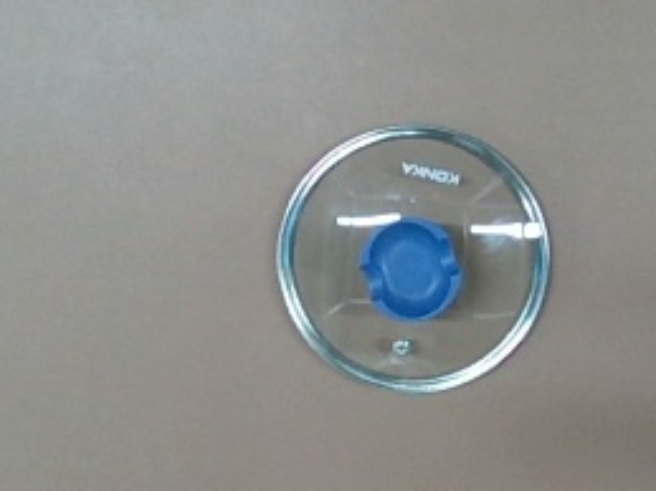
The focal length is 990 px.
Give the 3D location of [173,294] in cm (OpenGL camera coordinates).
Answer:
(-10.0, -3.3, -65.4)

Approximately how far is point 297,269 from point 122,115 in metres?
0.148

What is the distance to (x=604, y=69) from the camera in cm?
60.7

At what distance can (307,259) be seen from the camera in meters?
0.641

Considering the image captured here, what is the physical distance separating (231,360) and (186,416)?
50 millimetres

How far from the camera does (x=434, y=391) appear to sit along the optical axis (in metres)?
0.642

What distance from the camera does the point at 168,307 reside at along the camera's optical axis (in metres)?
0.655

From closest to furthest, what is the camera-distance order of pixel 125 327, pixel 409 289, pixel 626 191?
1. pixel 409 289
2. pixel 626 191
3. pixel 125 327

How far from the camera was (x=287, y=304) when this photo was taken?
2.111ft

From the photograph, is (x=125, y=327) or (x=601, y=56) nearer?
(x=601, y=56)

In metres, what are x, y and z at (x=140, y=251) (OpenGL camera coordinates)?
(-0.121, -0.005, -0.653)

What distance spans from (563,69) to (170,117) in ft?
0.817

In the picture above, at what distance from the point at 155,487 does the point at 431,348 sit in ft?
0.696

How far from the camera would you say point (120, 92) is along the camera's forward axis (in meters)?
0.642

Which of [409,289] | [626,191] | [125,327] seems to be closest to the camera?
[409,289]

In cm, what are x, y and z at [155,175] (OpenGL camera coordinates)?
(-11.0, 4.4, -64.6)

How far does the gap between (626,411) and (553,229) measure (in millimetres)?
131

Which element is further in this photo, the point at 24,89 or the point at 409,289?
the point at 24,89

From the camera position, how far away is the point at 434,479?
64.8cm

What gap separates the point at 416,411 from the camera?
0.645m

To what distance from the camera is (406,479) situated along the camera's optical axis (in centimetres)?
65.1

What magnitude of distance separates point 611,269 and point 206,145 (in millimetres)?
271

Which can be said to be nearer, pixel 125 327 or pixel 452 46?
pixel 452 46
